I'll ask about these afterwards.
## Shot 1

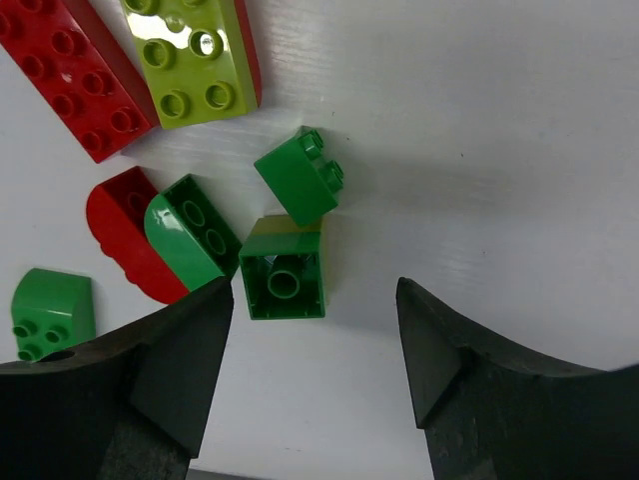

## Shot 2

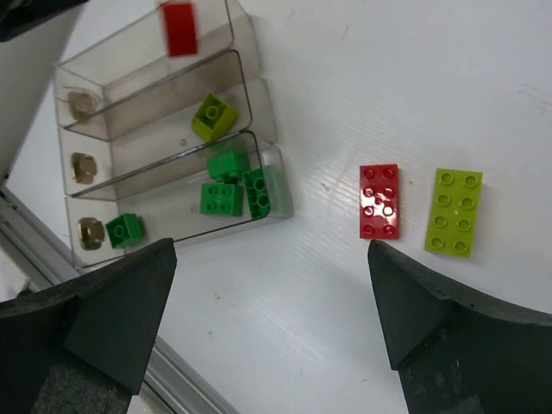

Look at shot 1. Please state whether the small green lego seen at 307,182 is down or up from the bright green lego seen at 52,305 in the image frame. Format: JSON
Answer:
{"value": "up"}
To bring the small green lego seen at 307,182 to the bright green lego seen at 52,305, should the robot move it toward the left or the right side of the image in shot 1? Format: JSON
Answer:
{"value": "left"}
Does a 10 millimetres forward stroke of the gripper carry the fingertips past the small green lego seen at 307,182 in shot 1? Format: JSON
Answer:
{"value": false}
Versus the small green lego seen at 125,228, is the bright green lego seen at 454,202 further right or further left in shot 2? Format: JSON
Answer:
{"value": "right"}
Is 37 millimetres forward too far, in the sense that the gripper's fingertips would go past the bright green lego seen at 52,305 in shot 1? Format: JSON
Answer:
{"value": true}
